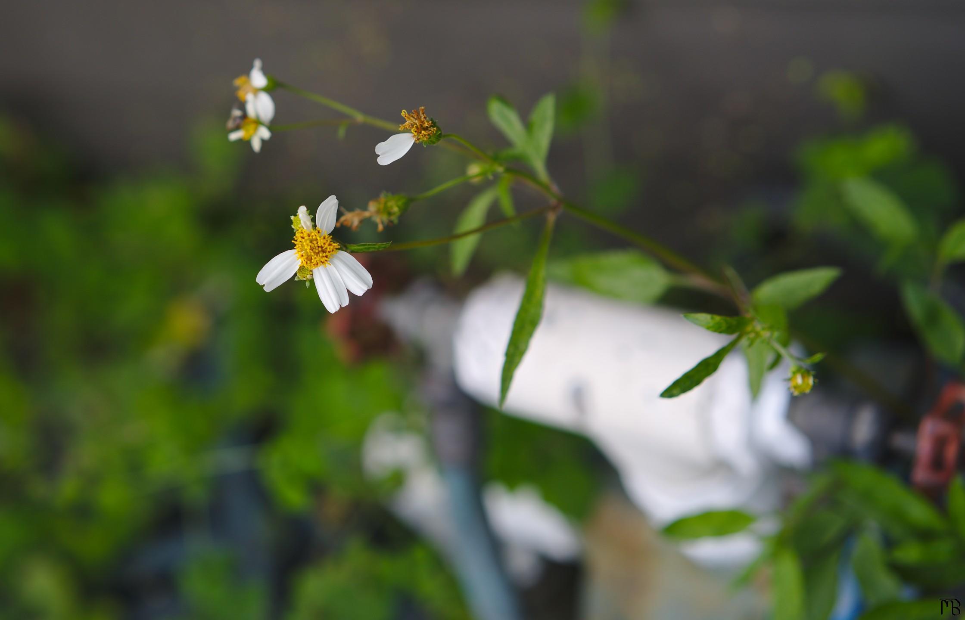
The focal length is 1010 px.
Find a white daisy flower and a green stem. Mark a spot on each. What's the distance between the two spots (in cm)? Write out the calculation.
White daisy flower: pixel (318, 259), depth ≈ 25.7 cm
Green stem: pixel (467, 234), depth ≈ 26.0 cm
Gap across the image ≈ 3.9 cm
Depth gap = 26.0 - 25.7 = 0.3 cm
Straight-line distance = √(gap across the image² + depth gap²) = √(3.9² + 0.3²) = 3.9 cm
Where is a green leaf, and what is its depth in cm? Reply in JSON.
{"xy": [526, 312], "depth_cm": 28.2}
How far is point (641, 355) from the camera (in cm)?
36.8
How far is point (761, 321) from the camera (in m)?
0.277
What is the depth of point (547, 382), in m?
0.384
